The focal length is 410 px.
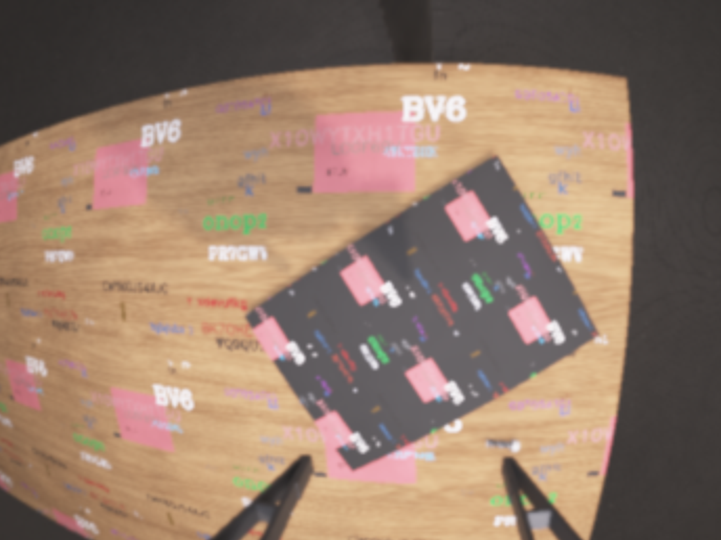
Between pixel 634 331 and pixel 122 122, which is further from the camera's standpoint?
pixel 634 331

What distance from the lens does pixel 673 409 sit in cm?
95.6

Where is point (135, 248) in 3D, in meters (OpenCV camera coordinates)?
(-0.206, -0.020, 0.333)

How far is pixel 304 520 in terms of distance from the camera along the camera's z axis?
1.078 feet

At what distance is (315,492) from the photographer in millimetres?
322

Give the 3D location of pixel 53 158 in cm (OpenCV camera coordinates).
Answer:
(-34.2, -11.9, 35.0)

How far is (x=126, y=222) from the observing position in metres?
0.333

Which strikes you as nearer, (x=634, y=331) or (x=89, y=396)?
(x=89, y=396)

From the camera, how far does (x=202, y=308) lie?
324 mm

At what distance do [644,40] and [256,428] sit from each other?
135.6cm

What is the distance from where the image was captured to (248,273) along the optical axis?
31.2 centimetres

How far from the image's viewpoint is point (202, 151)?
12.25 inches

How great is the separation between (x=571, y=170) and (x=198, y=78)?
1.249 metres

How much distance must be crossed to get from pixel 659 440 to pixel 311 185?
1340 mm

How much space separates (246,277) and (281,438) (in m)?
0.137

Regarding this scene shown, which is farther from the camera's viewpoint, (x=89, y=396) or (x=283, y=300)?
(x=89, y=396)

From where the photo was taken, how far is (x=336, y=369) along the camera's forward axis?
293mm

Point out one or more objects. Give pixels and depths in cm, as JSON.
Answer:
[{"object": "book", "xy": [424, 317], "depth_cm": 27.7}, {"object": "bolt", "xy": [504, 444], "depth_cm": 28.0}]
